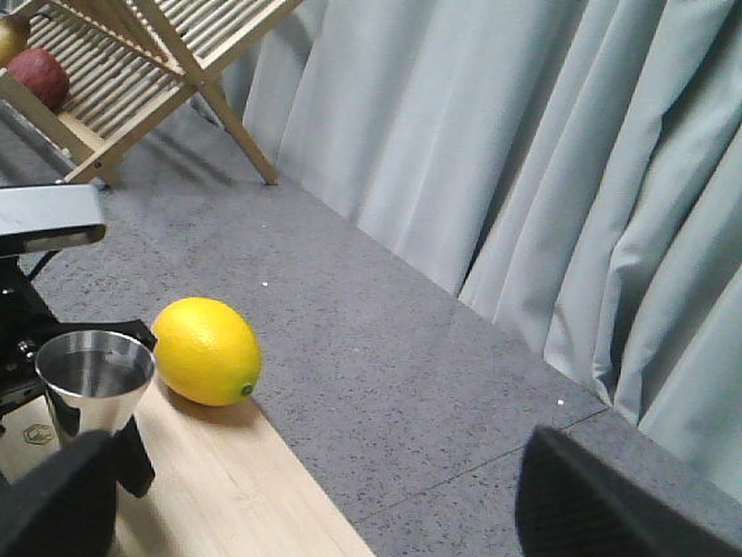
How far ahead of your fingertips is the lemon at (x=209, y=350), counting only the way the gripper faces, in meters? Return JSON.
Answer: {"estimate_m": 0.264}
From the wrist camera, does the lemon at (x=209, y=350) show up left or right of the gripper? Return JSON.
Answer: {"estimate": "left"}
